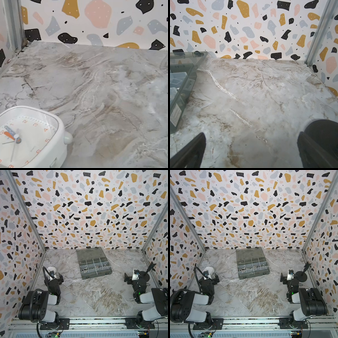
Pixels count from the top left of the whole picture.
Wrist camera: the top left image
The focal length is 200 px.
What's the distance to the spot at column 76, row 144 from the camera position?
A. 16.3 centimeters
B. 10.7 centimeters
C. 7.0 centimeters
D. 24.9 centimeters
D
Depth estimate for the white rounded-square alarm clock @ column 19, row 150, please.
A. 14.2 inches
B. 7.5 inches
B
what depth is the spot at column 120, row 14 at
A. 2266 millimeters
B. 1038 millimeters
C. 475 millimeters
C
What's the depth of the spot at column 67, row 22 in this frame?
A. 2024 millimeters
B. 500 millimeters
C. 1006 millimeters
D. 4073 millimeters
B
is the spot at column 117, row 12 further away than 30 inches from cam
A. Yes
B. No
B
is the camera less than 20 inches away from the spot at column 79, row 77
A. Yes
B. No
A
